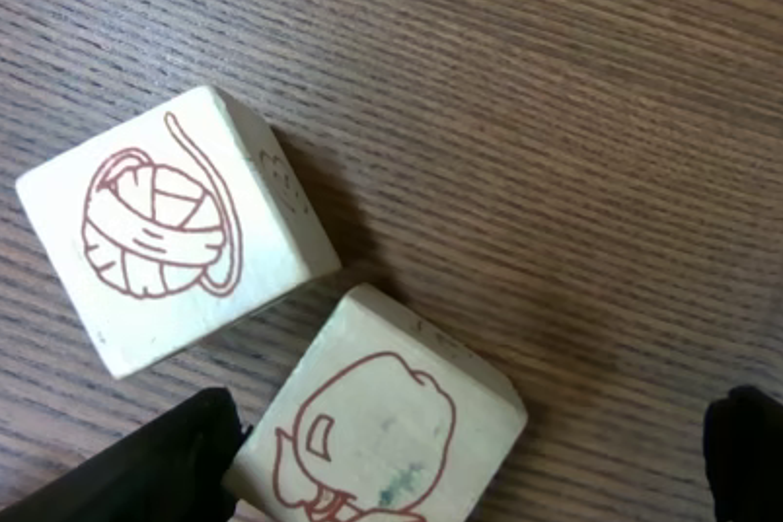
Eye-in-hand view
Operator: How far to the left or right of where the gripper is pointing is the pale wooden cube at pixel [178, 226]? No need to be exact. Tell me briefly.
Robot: 4cm to the left or so.
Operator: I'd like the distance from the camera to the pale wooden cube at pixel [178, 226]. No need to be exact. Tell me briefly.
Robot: Roughly 8cm.
